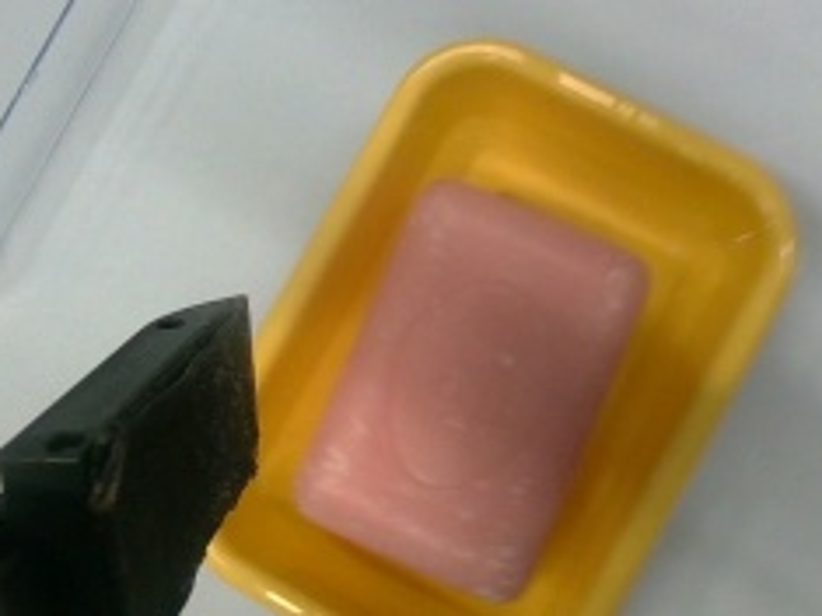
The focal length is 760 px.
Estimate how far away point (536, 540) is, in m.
0.147
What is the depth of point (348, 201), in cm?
16.1
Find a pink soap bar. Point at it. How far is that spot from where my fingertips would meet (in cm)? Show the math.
Where the fingertips would meet: at (534, 351), depth: about 11.2 cm
Pink soap bar: at (435, 474), depth: about 14.8 cm
Forward = object depth - fingertip depth = 14.8 - 11.2 = 3.6 cm
Right of the fingertips: about -1.6 cm
Down from the fingertips: about 2.6 cm
Total distance = sqrt(forward^2 + right^2 + down^2) = sqrt(3.6^2 + (-1.6)^2 + 2.6^2) = 4.7 cm
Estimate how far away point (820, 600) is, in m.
0.180
